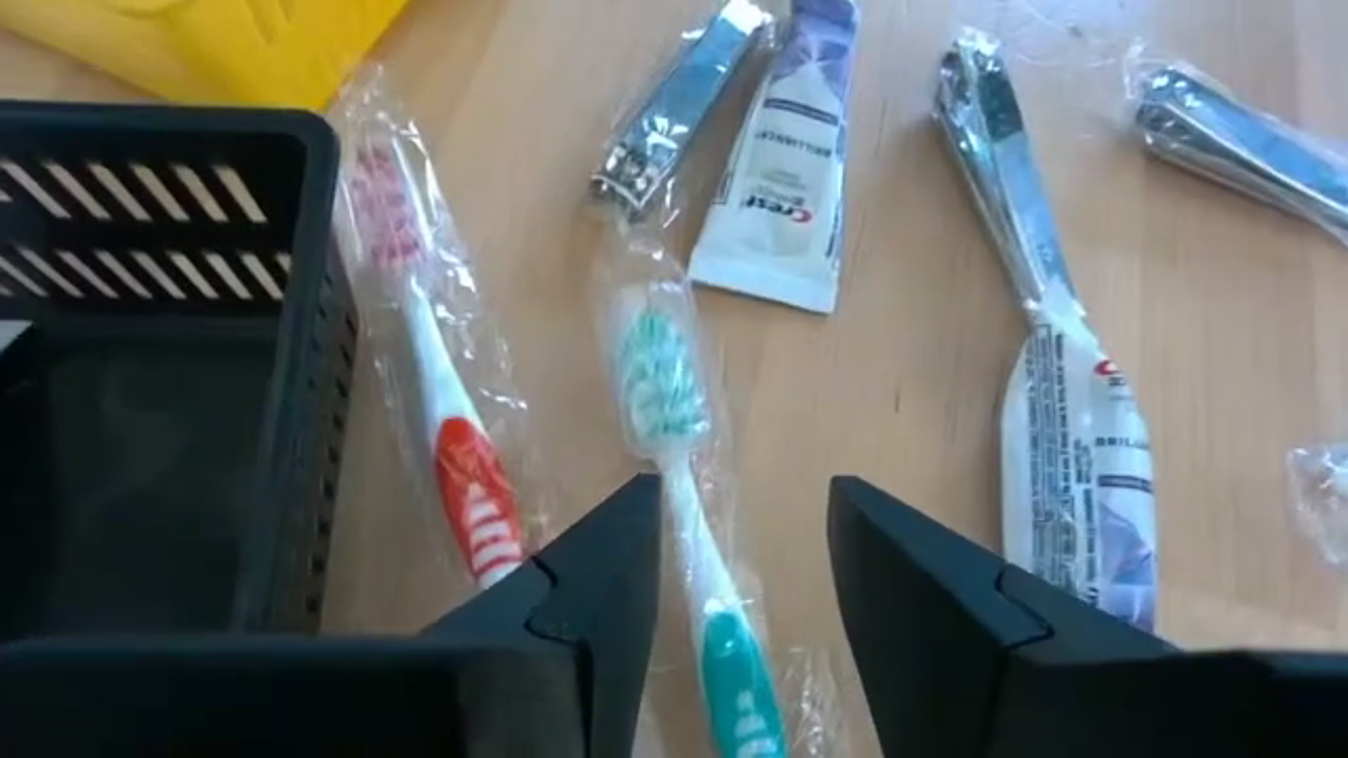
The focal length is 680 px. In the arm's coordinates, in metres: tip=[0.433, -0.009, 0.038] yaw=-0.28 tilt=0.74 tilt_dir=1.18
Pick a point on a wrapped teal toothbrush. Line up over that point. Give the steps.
Wrapped teal toothbrush: pixel (679, 432)
Spot straight below the gripper: (711, 542)
Gap right in the picture ≈ -0.007 m
Gap up in the picture ≈ 0.022 m
Picture right, in the arm's axes = (cos(yaw), sin(yaw)) = (cos(-0.28), sin(-0.28)) = (0.961, -0.276)
Picture up, in the arm's axes = (-sin(yaw), cos(yaw)) = (0.276, 0.961)
Move = gap right · picture right + gap up · picture up = -0.007 · (0.961, -0.276) + 0.022 · (0.276, 0.961) = (-0.001, 0.023) m
New position = tip + move = (0.433, -0.009) + (-0.001, 0.023) = (0.432, 0.014) m
Length of the move = √((-0.001)² + 0.023²) = 0.023 m
Lined up before moving (within 0.02 m)? 0.023 ≥ 0.02, so no
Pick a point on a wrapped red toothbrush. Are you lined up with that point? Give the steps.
Wrapped red toothbrush: pixel (439, 399)
Spot straight below the gripper: (711, 542)
Gap right in the picture ≈ -0.058 m
Gap up in the picture ≈ 0.029 m
Picture right, in the arm's axes = (cos(yaw), sin(yaw)) = (cos(-0.28), sin(-0.28)) = (0.961, -0.276)
Picture up, in the arm's axes = (-sin(yaw), cos(yaw)) = (0.276, 0.961)
Move = gap right · picture right + gap up · picture up = -0.058 · (0.961, -0.276) + 0.029 · (0.276, 0.961) = (-0.048, 0.044) m
New position = tip + move = (0.433, -0.009) + (-0.048, 0.044) = (0.385, 0.035) m
Length of the move = √((-0.048)² + 0.044²) = 0.065 m
Lined up (within 0.02 m)? 0.065 ≥ 0.02, so no
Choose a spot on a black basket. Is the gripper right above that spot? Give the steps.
Black basket: pixel (148, 358)
Spot straight below the gripper: (711, 542)
Gap right in the picture ≈ -0.125 m
Gap up in the picture ≈ 0.039 m
Picture right, in the arm's axes = (cos(yaw), sin(yaw)) = (cos(-0.28), sin(-0.28)) = (0.961, -0.276)
Picture up, in the arm's axes = (-sin(yaw), cos(yaw)) = (0.276, 0.961)
Move = gap right · picture right + gap up · picture up = -0.125 · (0.961, -0.276) + 0.039 · (0.276, 0.961) = (-0.109, 0.072) m
New position = tip + move = (0.433, -0.009) + (-0.109, 0.072) = (0.324, 0.063) m
Length of the move = √((-0.109)² + 0.072²) = 0.131 m
Lined up (within 0.02 m)? 0.131 ≥ 0.02, so no
